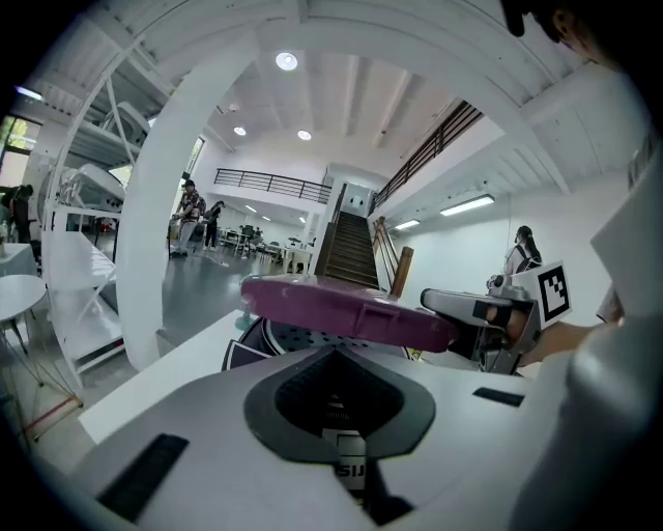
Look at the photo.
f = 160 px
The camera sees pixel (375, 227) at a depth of 4.87 metres.
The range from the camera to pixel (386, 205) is 4.25 metres.
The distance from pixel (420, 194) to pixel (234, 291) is 3.68 metres.
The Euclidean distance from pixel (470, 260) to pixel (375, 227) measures 3.00 metres.
